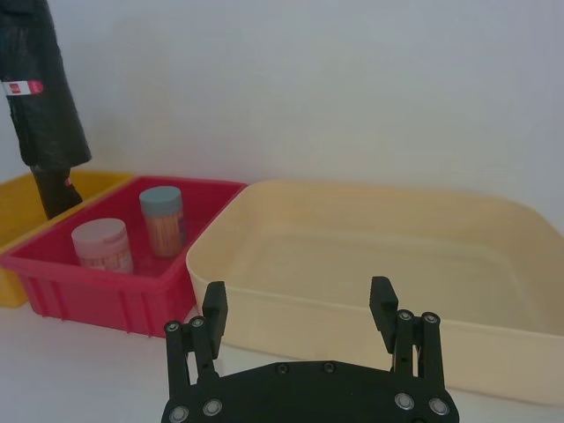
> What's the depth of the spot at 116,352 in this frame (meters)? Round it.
Depth: 0.33 meters.
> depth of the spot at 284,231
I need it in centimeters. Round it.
I'd say 50 centimeters.
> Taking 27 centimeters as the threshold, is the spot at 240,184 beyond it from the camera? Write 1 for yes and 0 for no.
1
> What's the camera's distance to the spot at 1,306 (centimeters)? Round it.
38 centimeters.
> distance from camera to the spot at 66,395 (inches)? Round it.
11 inches or so.
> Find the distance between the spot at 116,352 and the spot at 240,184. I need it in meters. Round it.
They're about 0.27 meters apart.
